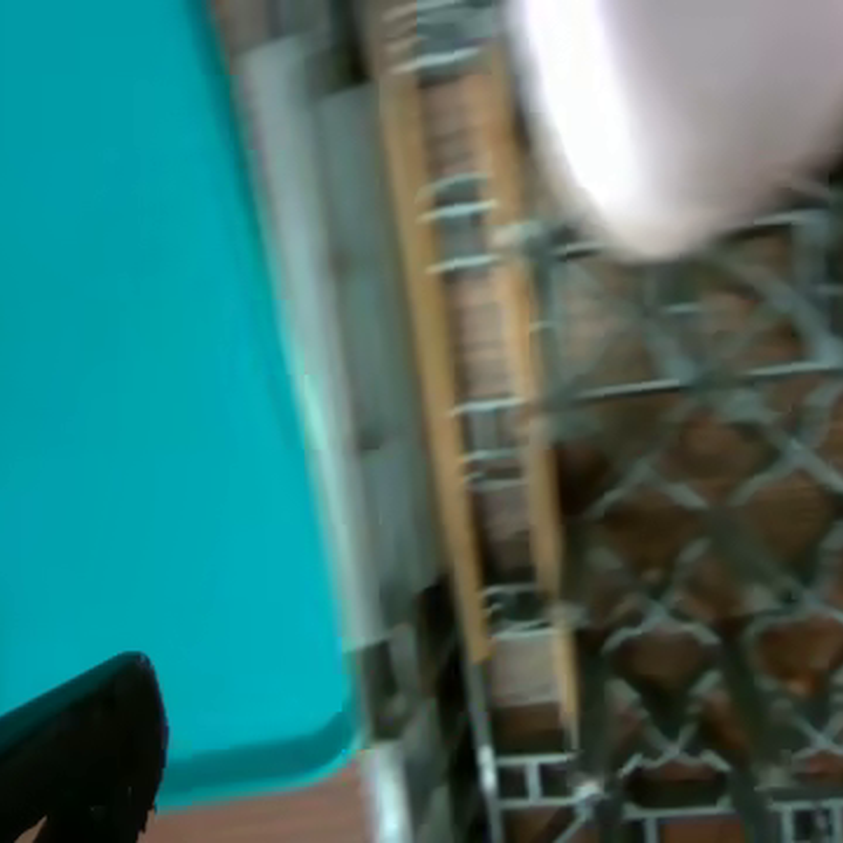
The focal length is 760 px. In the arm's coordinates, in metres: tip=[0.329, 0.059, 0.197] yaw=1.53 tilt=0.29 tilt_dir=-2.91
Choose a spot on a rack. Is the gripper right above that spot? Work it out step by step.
Rack: pixel (834, 539)
Spot straight below the gripper: (567, 433)
Gap right in the image ≈ 0.099 m
Gap up in the image ≈ -0.036 m
Image right, in the arm's axes = (cos(yaw), sin(yaw)) = (cos(1.53), sin(1.53)) = (0.041, 0.999)
Image up, in the arm's axes = (-sin(yaw), cos(yaw)) = (-0.999, 0.041)
Move = gap right × image right + gap up × image up = 0.099 × (0.041, 0.999) + (-0.036) × (-0.999, 0.041) = (0.040, 0.097) m
New position = tip + move = (0.329, 0.059) + (0.040, 0.097) = (0.369, 0.156) m
Distance to move = √(0.040² + 0.097²) = 0.105 m
Lined up (within 0.02 m)? 0.105 ≥ 0.02, so no
